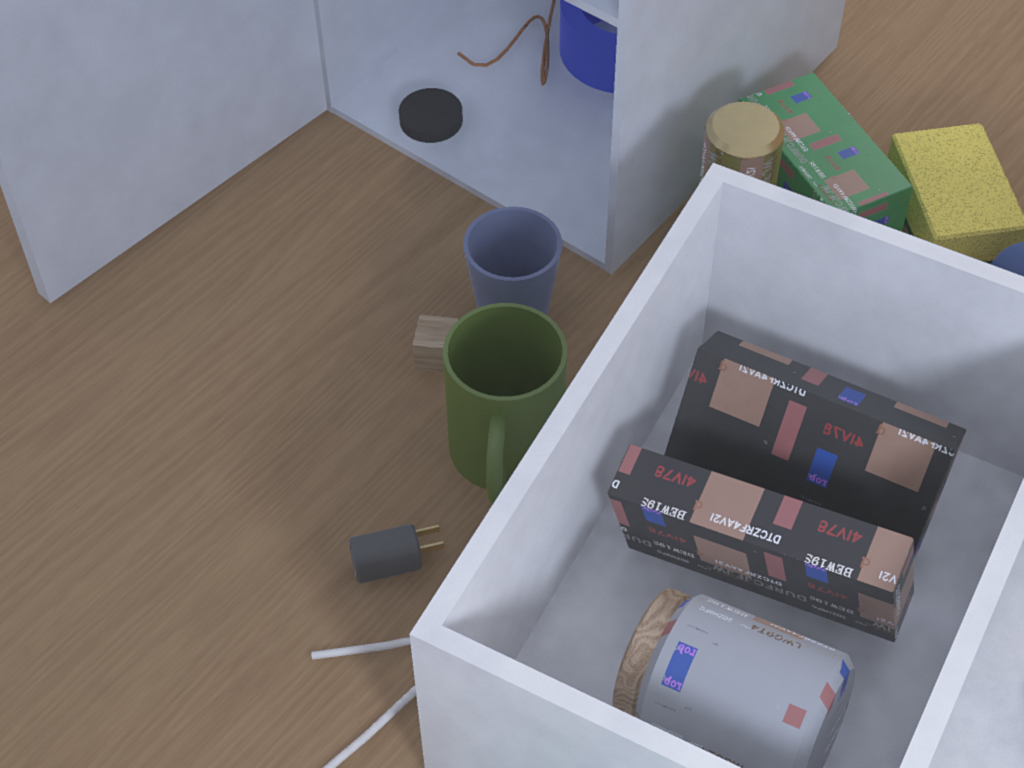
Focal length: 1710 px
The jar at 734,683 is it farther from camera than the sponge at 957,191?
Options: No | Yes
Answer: No
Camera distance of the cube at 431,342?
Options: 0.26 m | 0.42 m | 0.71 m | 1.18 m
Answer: 1.18 m
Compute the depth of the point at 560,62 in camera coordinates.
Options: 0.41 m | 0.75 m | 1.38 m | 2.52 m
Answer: 1.38 m
